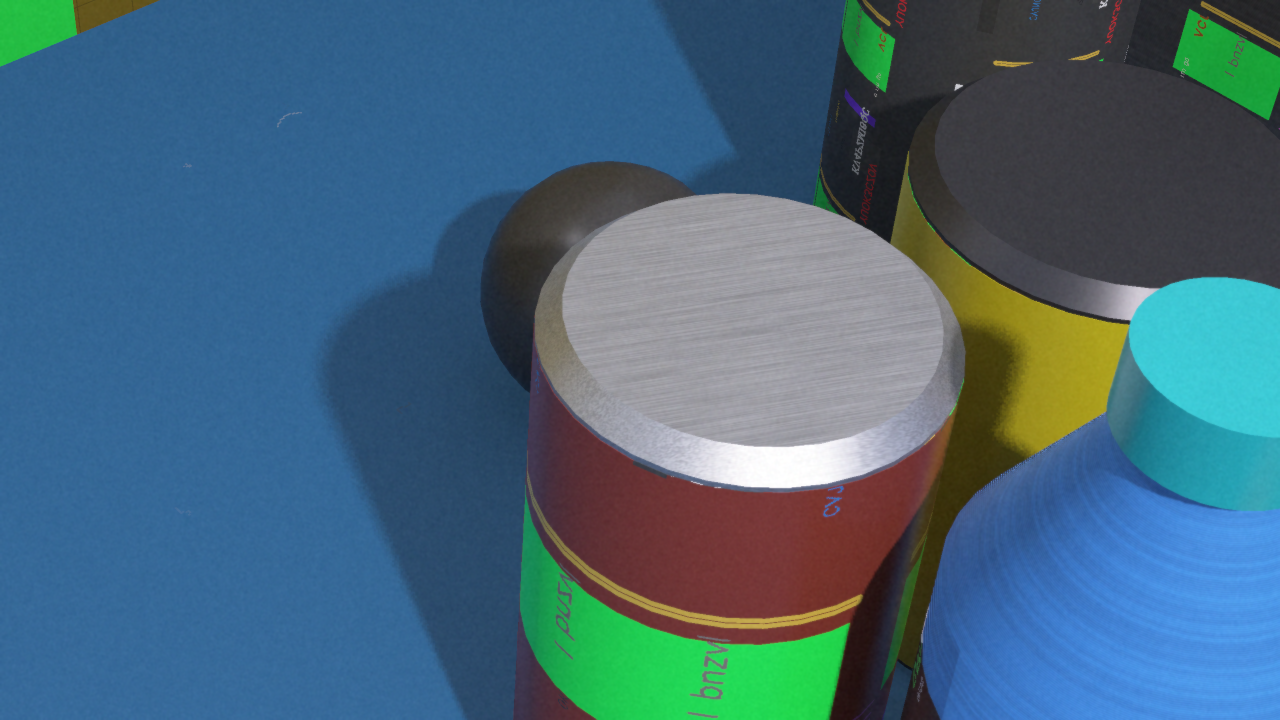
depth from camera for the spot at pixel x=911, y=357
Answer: about 0.320 meters
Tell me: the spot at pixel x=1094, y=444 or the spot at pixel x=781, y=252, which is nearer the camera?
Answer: the spot at pixel x=1094, y=444
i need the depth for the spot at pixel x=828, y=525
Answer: about 0.312 meters
